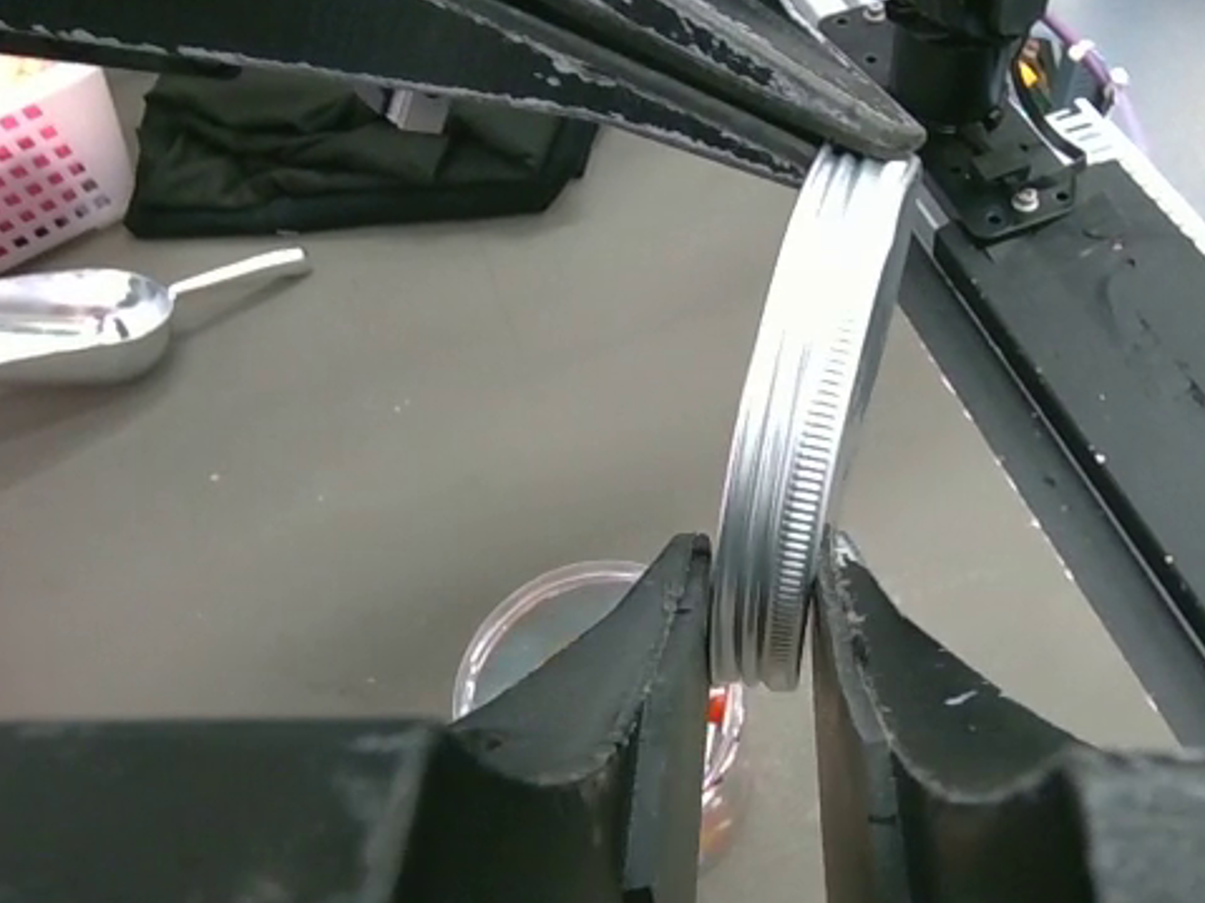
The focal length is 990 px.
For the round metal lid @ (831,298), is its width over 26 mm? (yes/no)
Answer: No
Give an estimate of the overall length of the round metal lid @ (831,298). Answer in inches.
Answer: Roughly 2.8 in
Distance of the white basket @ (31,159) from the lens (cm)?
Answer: Roughly 45.3 cm
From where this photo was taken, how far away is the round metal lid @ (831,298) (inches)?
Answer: Roughly 4.6 in
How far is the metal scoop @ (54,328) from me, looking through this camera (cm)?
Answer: Roughly 43.4 cm
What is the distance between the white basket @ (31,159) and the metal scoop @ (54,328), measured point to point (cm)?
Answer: Roughly 8.6 cm
